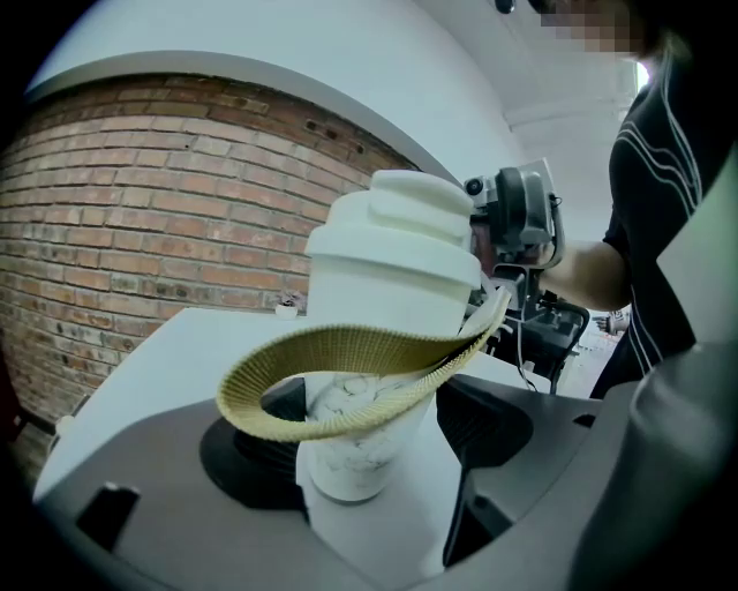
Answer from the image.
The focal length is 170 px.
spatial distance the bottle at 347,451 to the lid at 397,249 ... 3.7 inches.
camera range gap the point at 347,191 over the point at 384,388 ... 18.8 inches.
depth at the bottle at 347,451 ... 2.6 inches.
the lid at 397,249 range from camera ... 1.9 inches.
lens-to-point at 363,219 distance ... 2.1 inches.
